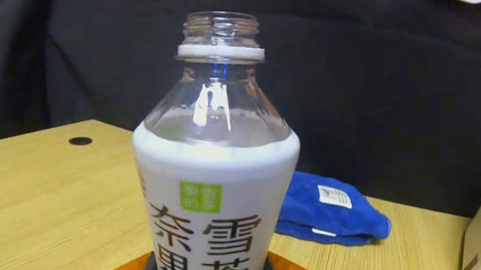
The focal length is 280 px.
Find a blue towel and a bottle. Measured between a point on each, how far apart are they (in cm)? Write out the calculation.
Blue towel: pixel (326, 225), depth ≈ 30.5 cm
Bottle: pixel (216, 145), depth ≈ 7.5 cm
Difference in the image plane ≈ 18.8 cm
Depth difference = 30.5 − 7.5 = 23.0 cm
Straight-line distance = √(difference in the image plane² + depth difference²) = √(18.8² + 23.0²) = 29.7 cm
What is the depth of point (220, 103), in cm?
8.2
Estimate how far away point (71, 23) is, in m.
0.65
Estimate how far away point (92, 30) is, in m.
0.61
